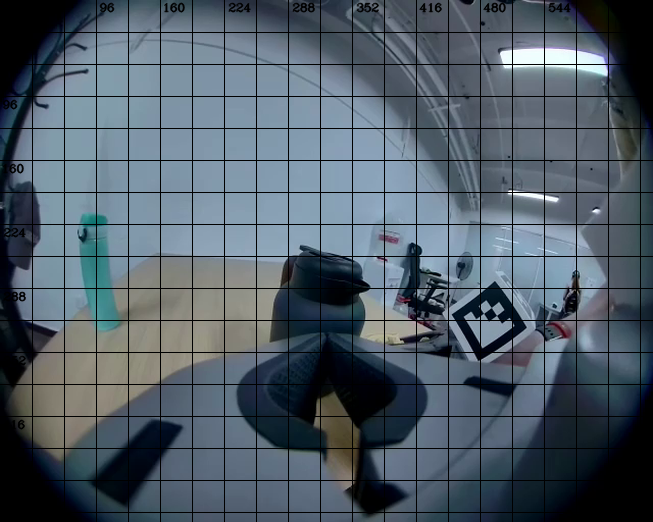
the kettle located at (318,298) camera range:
18.6 centimeters.
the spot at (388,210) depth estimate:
165.4 centimeters.
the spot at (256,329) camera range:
34.0 centimeters.
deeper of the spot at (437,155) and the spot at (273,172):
The spot at (437,155).
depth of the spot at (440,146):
217.6 centimeters.
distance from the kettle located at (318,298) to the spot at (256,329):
25.8 centimeters.
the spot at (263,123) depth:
79.1 centimeters.
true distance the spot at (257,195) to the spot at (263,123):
50.6 centimeters.
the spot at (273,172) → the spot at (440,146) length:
322.7 centimeters.
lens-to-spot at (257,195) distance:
90.6 centimeters.
